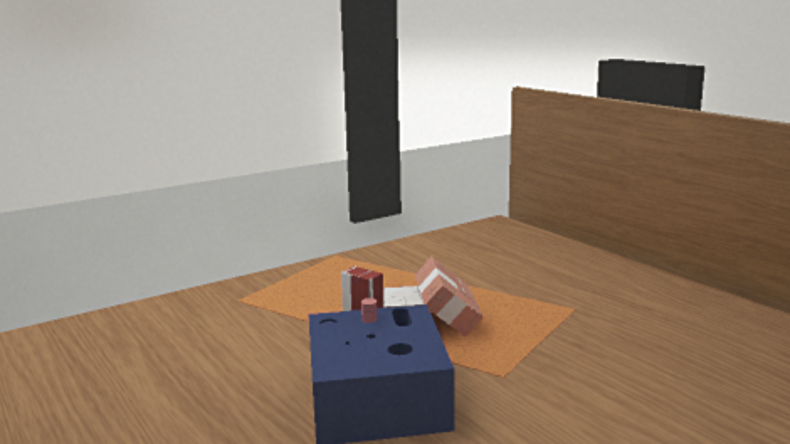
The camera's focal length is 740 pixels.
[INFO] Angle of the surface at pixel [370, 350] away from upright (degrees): 90 degrees
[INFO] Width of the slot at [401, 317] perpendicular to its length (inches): 0.9 in
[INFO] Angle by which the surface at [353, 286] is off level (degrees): 89 degrees
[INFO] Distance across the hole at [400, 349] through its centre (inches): 1.2 in
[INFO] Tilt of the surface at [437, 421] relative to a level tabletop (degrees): 90 degrees
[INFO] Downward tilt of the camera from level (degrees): 17 degrees
